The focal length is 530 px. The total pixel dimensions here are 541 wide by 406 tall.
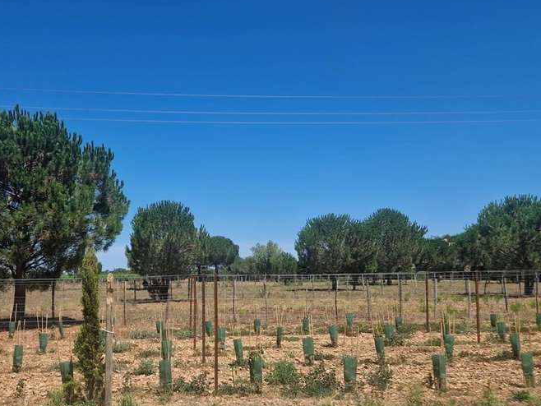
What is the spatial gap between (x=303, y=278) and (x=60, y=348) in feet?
33.5

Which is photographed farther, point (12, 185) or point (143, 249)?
point (143, 249)

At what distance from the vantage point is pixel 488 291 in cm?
4920

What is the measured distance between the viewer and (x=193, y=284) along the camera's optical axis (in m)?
13.2

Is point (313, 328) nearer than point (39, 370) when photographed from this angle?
No

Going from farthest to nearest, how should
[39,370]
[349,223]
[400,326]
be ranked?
1. [349,223]
2. [400,326]
3. [39,370]

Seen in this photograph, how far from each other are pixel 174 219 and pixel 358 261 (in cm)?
2035

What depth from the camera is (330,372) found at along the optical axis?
10.6m

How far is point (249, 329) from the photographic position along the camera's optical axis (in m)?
19.9

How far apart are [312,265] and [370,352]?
4169 centimetres

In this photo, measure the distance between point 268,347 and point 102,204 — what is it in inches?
443

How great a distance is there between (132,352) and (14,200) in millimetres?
9854

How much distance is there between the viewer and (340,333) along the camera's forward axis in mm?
18395

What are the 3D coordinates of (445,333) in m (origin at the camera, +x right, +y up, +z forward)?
(4.92, -3.74, 15.52)

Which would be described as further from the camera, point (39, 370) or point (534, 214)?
point (534, 214)

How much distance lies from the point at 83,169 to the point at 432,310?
1747 centimetres

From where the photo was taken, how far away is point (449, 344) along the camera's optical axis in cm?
1225

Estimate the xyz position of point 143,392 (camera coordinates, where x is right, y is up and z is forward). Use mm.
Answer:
(-2273, -3407, 9081)

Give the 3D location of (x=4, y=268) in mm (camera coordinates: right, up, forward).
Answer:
(-10306, -2519, 19297)

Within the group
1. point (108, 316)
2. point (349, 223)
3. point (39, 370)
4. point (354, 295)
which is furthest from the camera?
point (349, 223)

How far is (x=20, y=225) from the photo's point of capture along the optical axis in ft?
62.3

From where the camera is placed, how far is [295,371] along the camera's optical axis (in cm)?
1048

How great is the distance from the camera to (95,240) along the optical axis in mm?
21443
